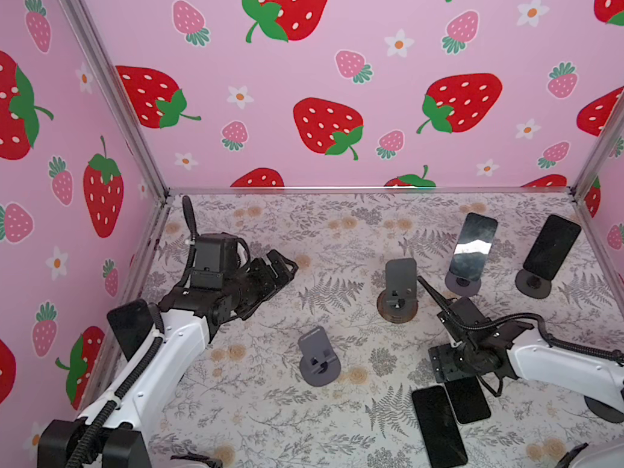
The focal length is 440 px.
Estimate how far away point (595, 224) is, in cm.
121.4
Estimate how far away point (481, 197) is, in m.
1.227
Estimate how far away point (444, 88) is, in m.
1.045
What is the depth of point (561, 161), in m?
1.203
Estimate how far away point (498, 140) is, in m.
1.155
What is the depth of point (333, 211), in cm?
119.4
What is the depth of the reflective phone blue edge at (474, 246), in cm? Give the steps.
Endpoints: (466, 277), (483, 214)
Physical span ~ 14.4 cm
Span in the image = sqrt((483 - 466)**2 + (277 - 214)**2) = 65 px
Depth = focal length * physical span / span in the image = 440 * 14.4 / 65 = 97.5 cm
